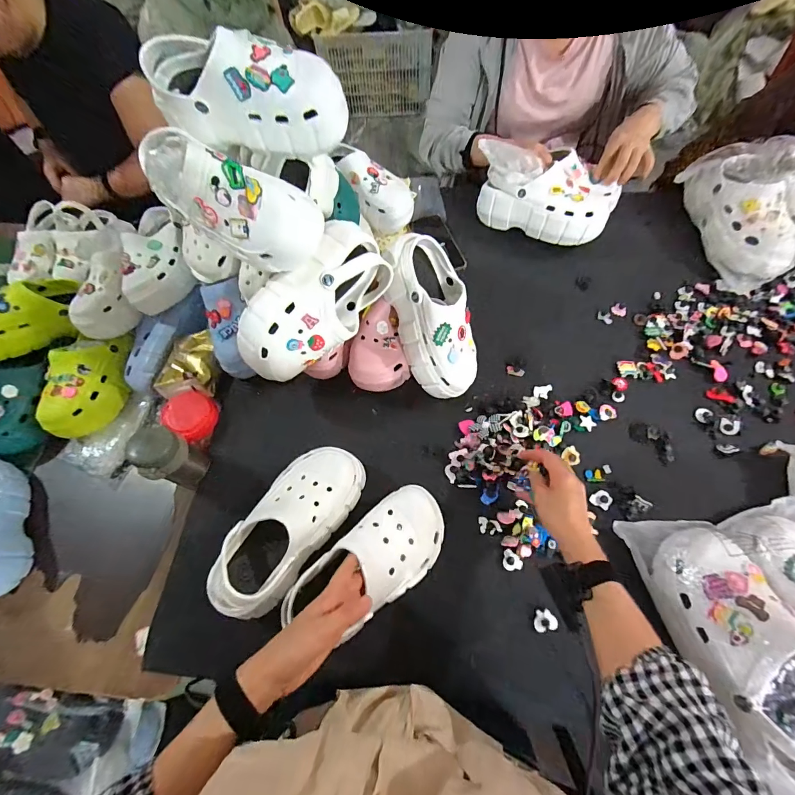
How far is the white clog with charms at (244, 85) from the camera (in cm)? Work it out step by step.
Edge pixels: (148, 82), (347, 102)
Real size ≈ 25.2 cm
Apparent size = √((347 − 148)² + (102 − 82)²) = 200 px
Focal length ≈ 370 px
Depth = focal length × real size ÷ apparent size = 370 × 25.2 ÷ 200 = 46.6 cm
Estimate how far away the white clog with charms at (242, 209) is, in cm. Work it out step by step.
Edge pixels: (138, 156), (319, 244)
Real size ≈ 25.4 cm
Apparent size = √((319 − 138)² + (244 − 156)²) = 201 px
Depth = focal length × real size ÷ apparent size = 370 × 25.4 ÷ 201 = 46.8 cm
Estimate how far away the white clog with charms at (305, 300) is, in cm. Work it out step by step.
Edge pixels: (250, 368), (376, 243)
Real size ≈ 27.4 cm
Apparent size = √((376 − 250)² + (368 − 243)²) = 177 px
Depth = focal length × real size ÷ apparent size = 370 × 27.4 ÷ 177 = 57.3 cm
